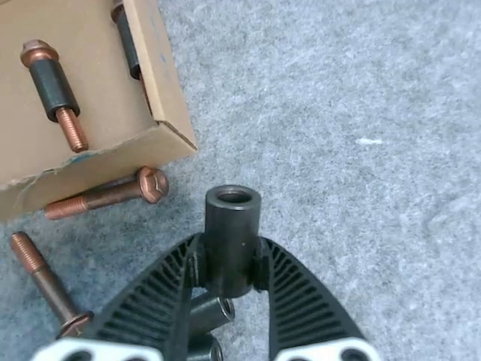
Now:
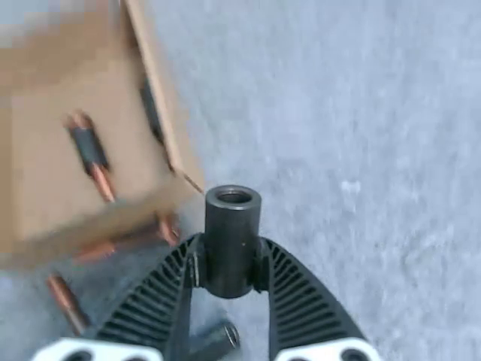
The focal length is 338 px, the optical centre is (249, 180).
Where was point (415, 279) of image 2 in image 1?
[438, 247]
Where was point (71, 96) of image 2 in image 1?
[30, 19]
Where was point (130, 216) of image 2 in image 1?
[105, 169]
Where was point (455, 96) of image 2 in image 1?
out of view
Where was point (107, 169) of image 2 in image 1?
[75, 111]
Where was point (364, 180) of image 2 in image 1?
[386, 133]
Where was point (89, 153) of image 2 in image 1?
[52, 93]
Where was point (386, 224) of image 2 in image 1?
[408, 184]
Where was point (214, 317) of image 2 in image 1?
hidden
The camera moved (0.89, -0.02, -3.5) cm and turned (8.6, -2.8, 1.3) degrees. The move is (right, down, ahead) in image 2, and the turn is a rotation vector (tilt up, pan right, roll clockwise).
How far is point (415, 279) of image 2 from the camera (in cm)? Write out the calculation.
In image 1: (438, 247)
Lens distortion: small
With the camera's turn undone = (438, 247) rotated by (-8.6, 2.8, -1.3) degrees = (471, 300)
Parallax in x = 471 - 415 = 56 px
Pixels from centre = 471 - 249 = 222 px
Depth = (focal length * move right - pixels from centre * move ahead) / parallax = (338 * 0.89 - 222 * (-3.5)) / 56 = (300.82 - (-777)) / 56 = 1077.82 / 56 = 19.2 cm
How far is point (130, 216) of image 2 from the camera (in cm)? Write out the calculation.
In image 1: (105, 169)
Lens distortion: small
With the camera's turn undone = (105, 169) rotated by (-8.6, 2.8, -1.3) degrees = (124, 223)
Parallax in y = 223 - 216 = 7 px, too small to triangulate
Depth ≈ 21.2 cm
